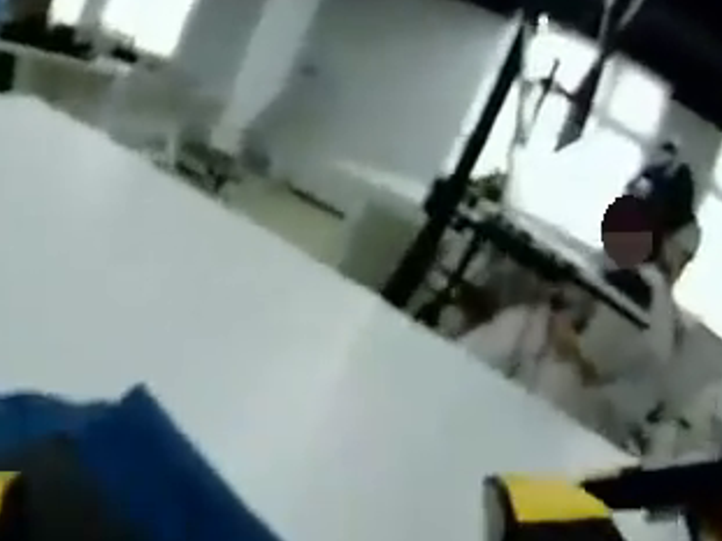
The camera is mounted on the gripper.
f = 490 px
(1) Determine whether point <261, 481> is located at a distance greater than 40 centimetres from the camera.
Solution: No
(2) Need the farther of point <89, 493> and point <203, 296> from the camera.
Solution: Point <203, 296>
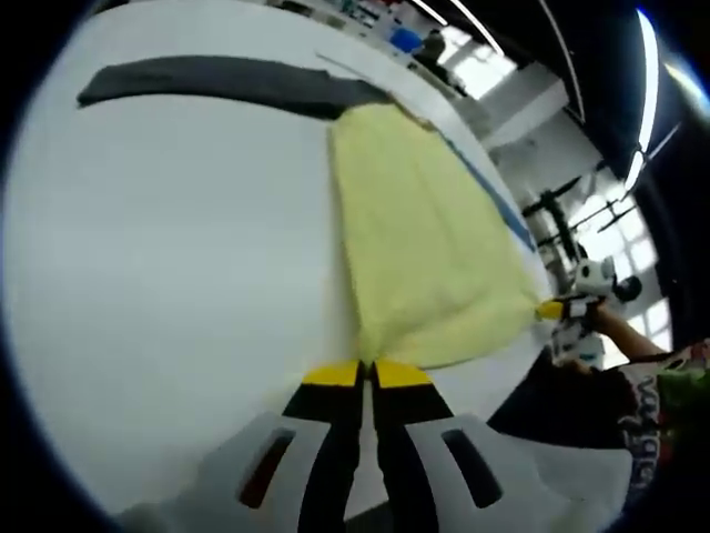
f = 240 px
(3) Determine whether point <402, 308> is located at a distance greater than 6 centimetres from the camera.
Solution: Yes
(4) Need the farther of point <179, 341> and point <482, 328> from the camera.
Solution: Point <482, 328>
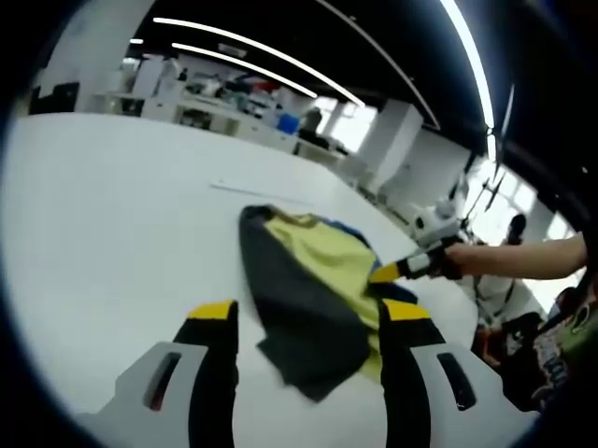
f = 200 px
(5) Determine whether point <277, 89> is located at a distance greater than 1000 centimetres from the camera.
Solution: No
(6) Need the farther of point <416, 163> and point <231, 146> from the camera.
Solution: Point <416, 163>
